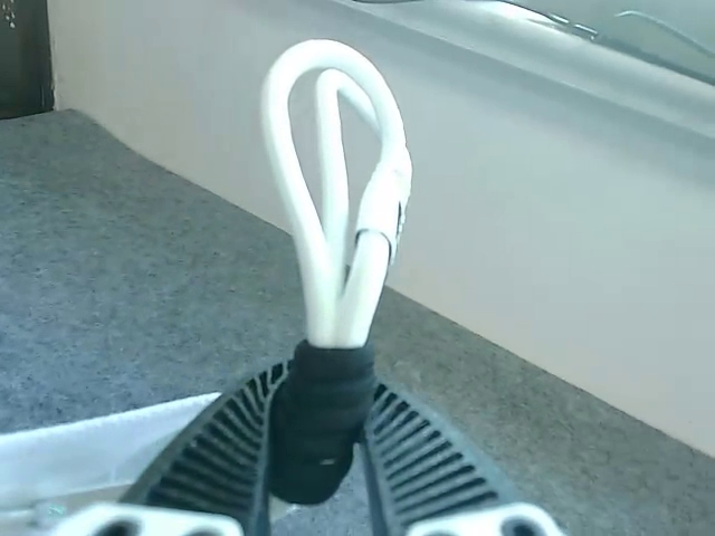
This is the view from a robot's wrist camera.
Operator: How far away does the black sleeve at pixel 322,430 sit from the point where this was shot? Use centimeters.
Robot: approximately 9.9 centimeters
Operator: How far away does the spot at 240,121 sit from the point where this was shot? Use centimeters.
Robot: approximately 49.1 centimeters
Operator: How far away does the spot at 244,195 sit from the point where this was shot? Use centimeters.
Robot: approximately 52.9 centimeters
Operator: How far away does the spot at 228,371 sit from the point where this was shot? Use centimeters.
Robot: approximately 35.3 centimeters
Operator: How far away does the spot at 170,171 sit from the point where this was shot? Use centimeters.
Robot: approximately 54.7 centimeters
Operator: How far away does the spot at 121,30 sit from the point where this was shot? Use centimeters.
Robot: approximately 49.5 centimeters
